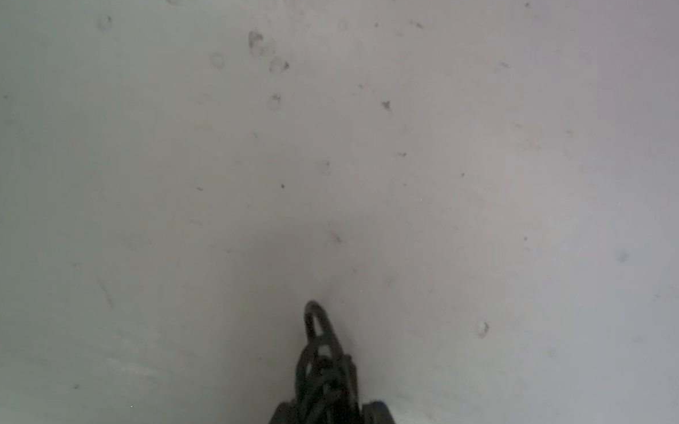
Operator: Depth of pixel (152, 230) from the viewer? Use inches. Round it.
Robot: 4 inches.
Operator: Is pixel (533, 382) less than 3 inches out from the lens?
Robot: No.
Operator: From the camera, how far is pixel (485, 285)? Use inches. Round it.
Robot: 4 inches.
